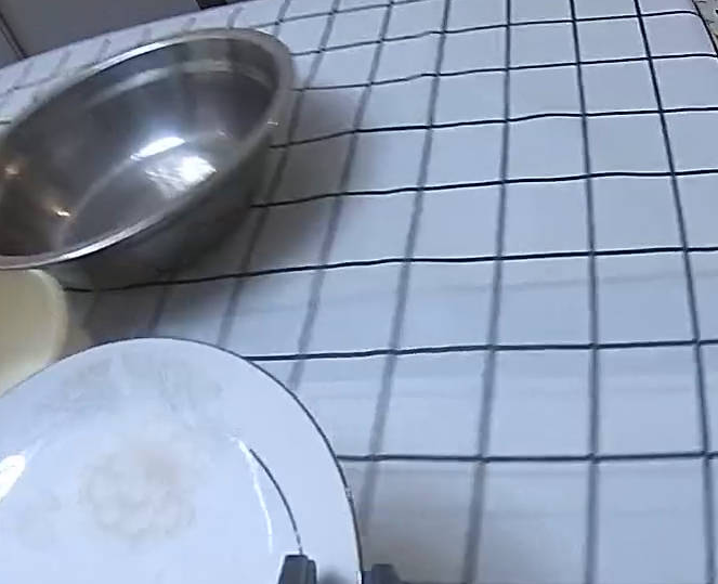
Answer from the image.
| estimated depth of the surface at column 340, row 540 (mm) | 149 |
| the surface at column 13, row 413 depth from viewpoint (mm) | 203 |
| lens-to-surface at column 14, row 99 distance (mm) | 584 |
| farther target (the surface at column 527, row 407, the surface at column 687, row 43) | surface at column 687, row 43 |
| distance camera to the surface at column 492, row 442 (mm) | 276 |
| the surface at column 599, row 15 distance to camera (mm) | 442 |
